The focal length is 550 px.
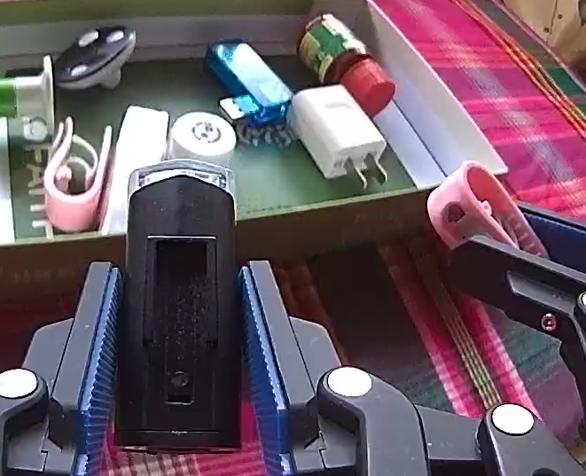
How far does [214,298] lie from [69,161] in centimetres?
11.9

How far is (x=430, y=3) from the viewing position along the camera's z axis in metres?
0.419

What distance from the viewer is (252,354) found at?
10.2cm

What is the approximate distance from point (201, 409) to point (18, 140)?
0.547 feet

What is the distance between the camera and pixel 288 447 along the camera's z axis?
0.256 ft

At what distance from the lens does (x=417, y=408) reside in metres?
0.087

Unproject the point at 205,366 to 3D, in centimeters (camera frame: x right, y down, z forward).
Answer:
(-1.7, 2.6, 10.7)

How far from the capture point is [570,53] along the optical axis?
0.576m

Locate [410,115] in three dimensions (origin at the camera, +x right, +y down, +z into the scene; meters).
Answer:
(0.068, -0.066, 0.298)

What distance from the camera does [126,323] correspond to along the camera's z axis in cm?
10.8

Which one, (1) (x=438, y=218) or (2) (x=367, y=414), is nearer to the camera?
(2) (x=367, y=414)

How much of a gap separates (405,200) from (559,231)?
70 mm

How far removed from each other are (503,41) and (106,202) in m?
0.362

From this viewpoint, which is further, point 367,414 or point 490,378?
point 490,378

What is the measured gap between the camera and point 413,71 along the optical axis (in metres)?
0.289

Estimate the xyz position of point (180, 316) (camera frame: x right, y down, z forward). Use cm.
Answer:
(-2.2, 1.6, 10.9)

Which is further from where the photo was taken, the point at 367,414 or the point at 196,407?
the point at 196,407

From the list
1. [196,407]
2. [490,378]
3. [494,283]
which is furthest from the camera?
[490,378]

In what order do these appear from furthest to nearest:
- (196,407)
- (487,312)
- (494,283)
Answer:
(487,312) → (494,283) → (196,407)

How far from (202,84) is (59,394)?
220 mm

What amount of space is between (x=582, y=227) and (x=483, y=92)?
218 millimetres

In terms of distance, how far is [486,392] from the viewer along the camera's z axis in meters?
0.213

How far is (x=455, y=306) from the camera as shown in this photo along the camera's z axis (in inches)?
9.27
